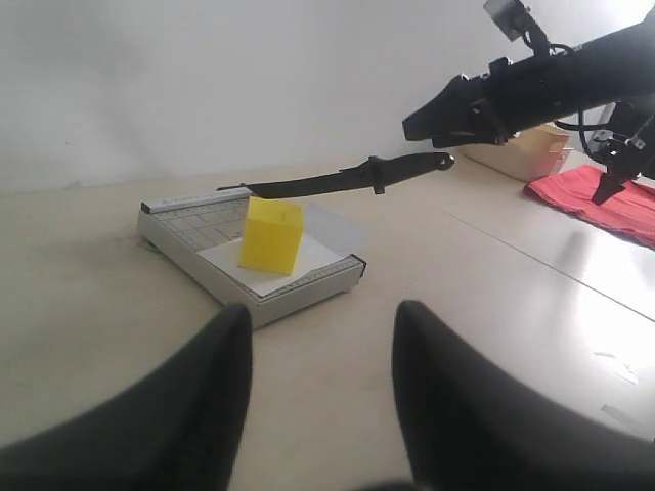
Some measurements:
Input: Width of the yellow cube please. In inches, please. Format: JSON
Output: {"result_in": 2.4}
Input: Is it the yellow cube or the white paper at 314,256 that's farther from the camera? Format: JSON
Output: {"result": "white paper"}
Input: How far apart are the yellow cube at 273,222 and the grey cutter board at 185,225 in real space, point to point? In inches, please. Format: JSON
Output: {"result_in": 5.3}
